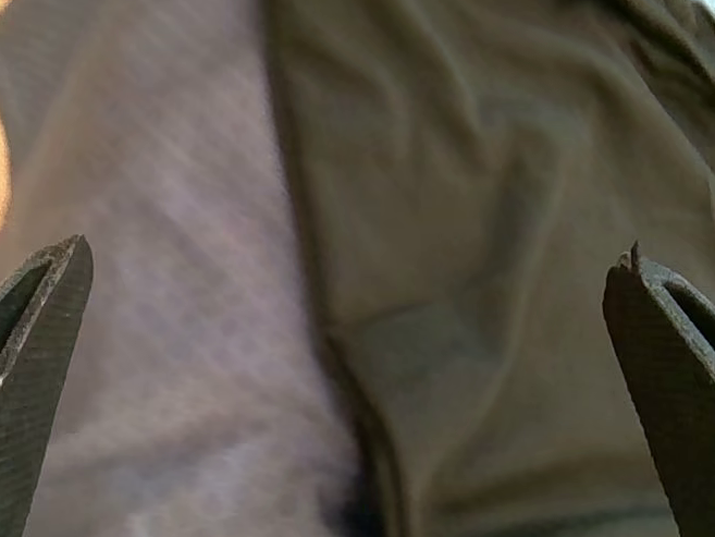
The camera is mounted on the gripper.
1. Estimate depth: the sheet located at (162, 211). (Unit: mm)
205 mm, roughly.
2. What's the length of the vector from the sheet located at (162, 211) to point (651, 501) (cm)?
It comes to 18.9 cm.
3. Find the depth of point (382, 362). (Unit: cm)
That's 19.9 cm.
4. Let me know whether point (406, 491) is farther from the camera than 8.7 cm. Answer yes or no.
Yes
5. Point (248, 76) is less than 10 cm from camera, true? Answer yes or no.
No
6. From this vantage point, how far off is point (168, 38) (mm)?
Somewhere near 221 mm.
